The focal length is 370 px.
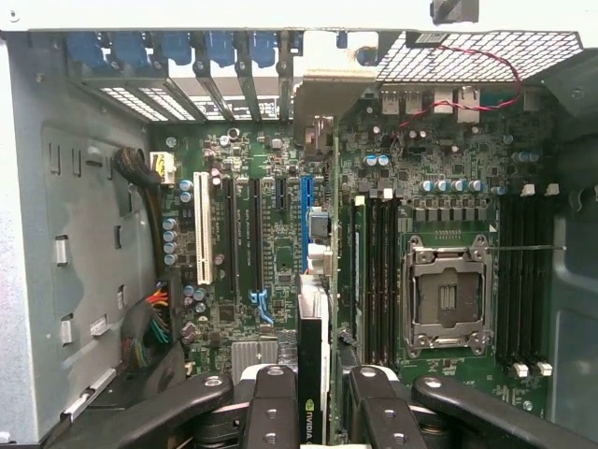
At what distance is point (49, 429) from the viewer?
0.522 feet

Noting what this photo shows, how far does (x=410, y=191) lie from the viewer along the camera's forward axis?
0.297 meters

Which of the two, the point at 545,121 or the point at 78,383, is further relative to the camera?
the point at 545,121

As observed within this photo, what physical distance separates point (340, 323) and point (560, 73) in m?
0.230

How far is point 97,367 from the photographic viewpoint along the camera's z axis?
0.200 meters

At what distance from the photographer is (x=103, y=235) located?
213mm

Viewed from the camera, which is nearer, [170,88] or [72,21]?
[72,21]

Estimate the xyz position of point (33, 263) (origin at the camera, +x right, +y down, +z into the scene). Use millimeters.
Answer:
(-111, 14, 152)

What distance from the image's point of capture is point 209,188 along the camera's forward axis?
0.286m

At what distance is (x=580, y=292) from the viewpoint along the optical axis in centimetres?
28.2

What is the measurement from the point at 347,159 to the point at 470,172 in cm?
10.2

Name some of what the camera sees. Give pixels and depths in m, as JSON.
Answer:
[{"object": "gpu", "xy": [312, 375], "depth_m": 0.118}, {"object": "motherboard", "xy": [271, 253], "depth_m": 0.296}, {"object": "empty processor socket", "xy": [446, 294], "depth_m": 0.303}]

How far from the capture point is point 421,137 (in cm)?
29.1

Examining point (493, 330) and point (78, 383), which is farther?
point (493, 330)

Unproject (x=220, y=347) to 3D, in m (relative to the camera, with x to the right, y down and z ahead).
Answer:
(-0.064, 0.097, 0.299)

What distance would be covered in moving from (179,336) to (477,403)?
0.243 m

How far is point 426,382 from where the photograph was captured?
10.0 cm

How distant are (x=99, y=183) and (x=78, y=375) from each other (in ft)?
0.339
